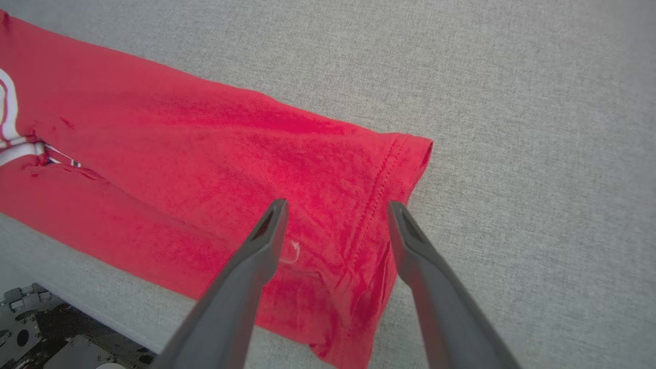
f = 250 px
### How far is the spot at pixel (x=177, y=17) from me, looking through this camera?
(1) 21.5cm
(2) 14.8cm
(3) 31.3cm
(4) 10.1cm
(1) 21.5cm

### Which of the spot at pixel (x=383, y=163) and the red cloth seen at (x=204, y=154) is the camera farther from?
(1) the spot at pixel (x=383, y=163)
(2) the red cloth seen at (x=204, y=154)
(2) the red cloth seen at (x=204, y=154)

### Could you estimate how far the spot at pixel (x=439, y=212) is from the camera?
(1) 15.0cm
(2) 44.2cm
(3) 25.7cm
(1) 15.0cm

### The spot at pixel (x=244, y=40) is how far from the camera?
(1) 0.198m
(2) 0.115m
(1) 0.198m

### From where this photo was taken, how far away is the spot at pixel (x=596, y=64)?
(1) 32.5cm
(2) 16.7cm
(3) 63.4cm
(2) 16.7cm

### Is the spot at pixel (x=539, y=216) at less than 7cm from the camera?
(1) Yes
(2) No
(2) No

